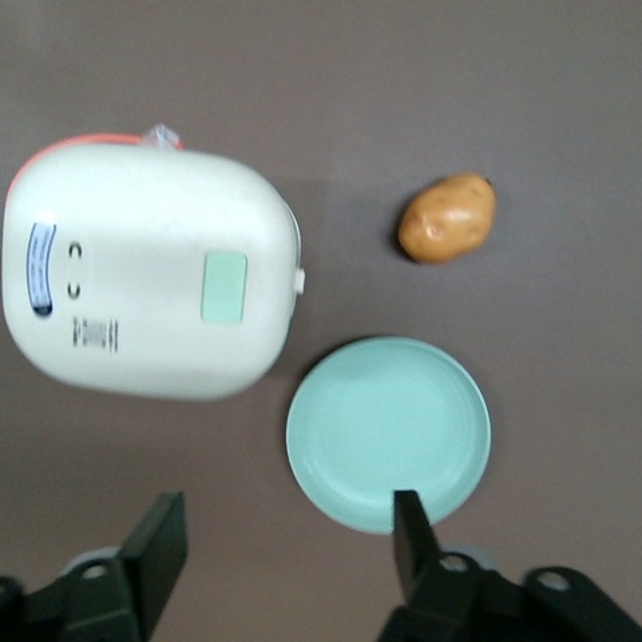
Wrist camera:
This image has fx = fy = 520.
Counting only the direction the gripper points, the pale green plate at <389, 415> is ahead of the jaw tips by 35.2 cm.
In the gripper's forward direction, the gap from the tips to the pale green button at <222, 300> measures 17.1 cm.
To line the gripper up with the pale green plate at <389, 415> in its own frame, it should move 7.2 cm right and 8.5 cm down.
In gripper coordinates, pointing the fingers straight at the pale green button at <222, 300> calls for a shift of 5.5 cm left and 4.5 cm up.
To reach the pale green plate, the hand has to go right.
